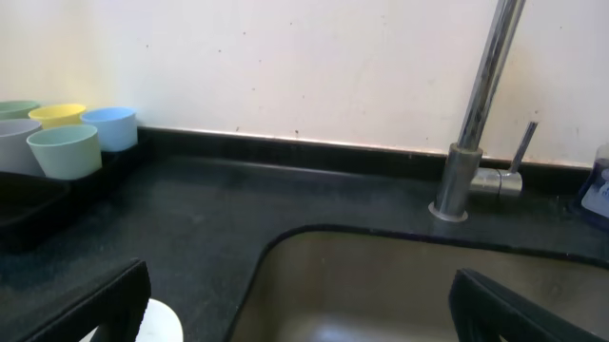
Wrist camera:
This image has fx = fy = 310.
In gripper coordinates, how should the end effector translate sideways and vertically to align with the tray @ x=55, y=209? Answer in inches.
11.2in to the left, then 5.1in down
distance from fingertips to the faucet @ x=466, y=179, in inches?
around 13.4in
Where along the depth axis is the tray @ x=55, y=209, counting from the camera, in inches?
around 13.9in
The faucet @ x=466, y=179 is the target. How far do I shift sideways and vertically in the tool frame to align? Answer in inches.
7.6in to the right, then 4.3in down
